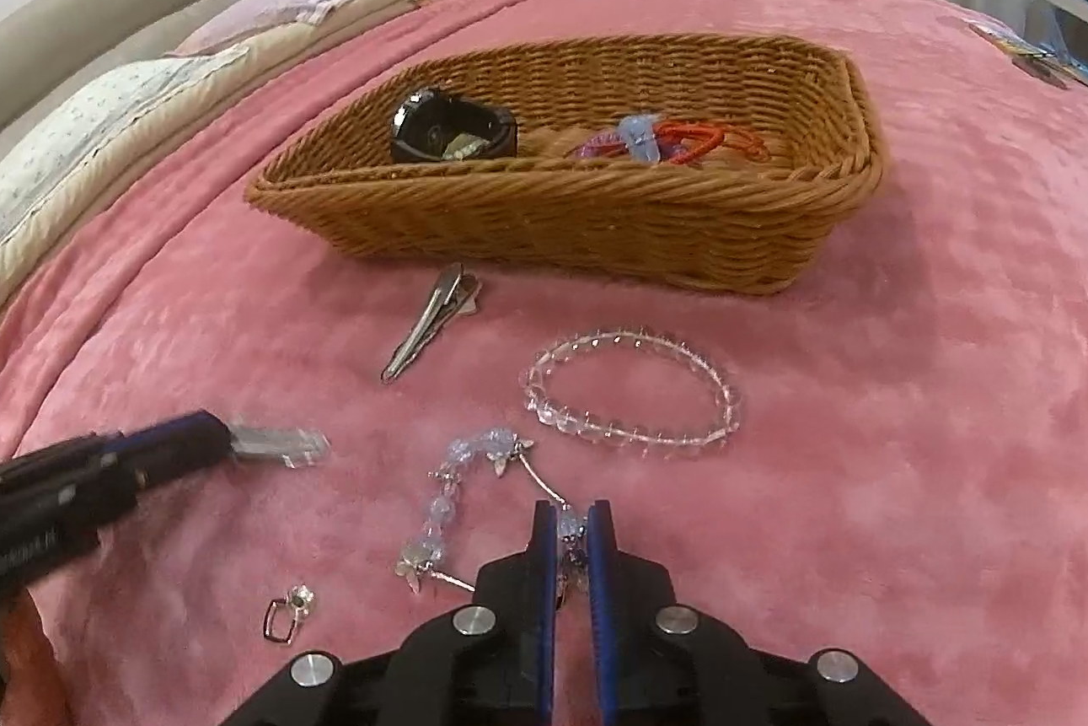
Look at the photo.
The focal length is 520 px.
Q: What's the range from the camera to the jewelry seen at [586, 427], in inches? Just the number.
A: 6.3
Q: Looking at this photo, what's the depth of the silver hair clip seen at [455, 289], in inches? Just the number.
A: 7.9
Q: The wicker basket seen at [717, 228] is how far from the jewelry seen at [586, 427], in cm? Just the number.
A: 7.3
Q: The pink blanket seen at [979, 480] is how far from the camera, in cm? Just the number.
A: 11.9
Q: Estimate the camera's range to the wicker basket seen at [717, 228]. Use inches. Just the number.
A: 5.8
